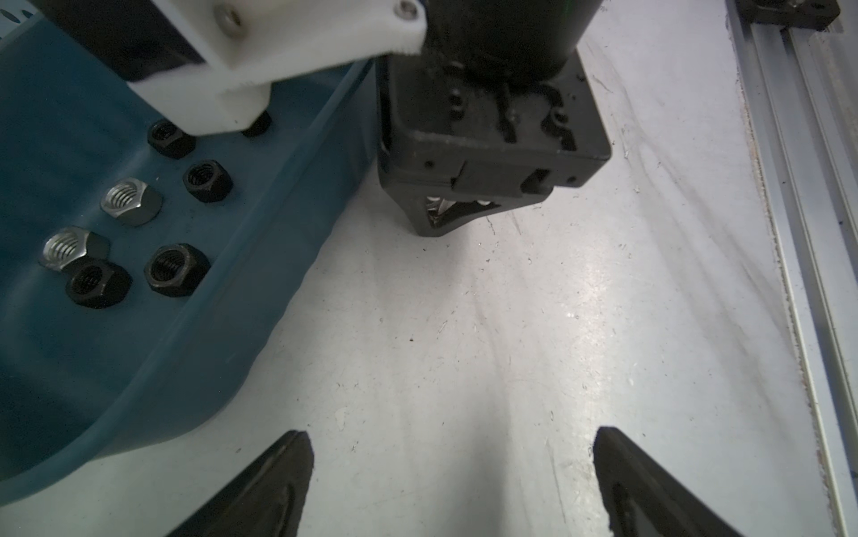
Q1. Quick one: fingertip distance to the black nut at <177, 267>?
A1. 6.3 inches.

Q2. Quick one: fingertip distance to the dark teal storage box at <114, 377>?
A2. 6.5 inches.

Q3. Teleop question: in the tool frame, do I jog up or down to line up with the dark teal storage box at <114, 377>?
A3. Down.

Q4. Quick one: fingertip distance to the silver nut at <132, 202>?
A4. 7.9 inches.

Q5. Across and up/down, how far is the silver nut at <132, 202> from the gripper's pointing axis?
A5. 6.6 inches left, then 1.7 inches up.

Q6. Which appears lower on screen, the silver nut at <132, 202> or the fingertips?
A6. The fingertips.

